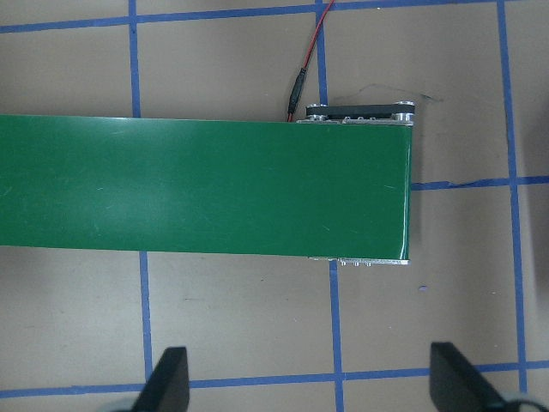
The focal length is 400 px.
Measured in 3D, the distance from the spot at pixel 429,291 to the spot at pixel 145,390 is 47 centimetres.
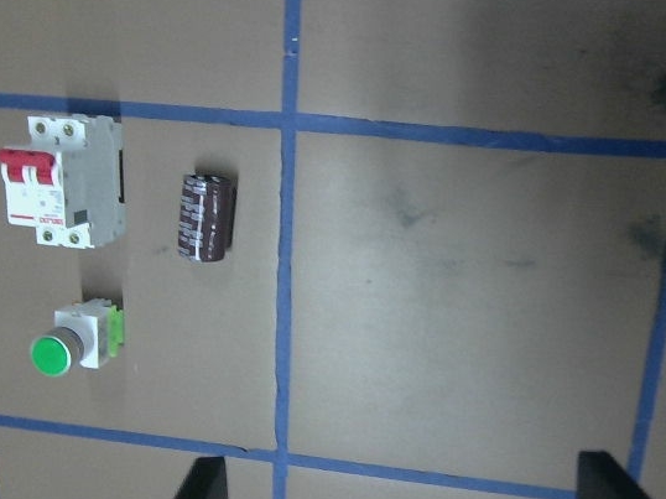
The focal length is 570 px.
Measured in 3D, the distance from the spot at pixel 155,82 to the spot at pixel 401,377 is 25 centimetres.
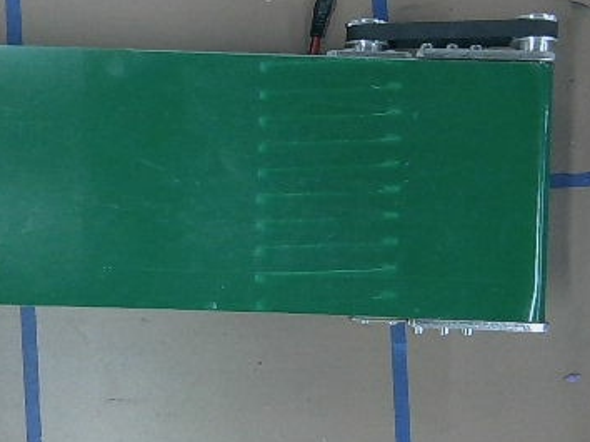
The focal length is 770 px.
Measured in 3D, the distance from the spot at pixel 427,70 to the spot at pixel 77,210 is 22 centimetres.
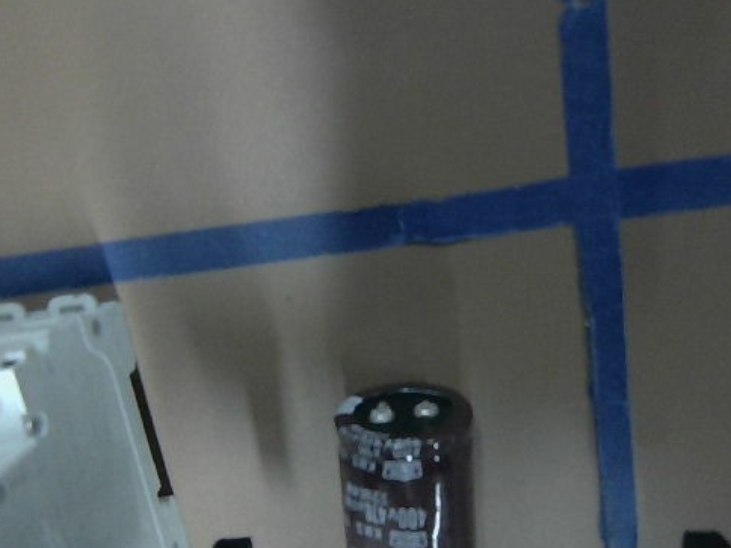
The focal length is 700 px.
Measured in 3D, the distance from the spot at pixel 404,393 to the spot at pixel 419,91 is 7 centimetres.
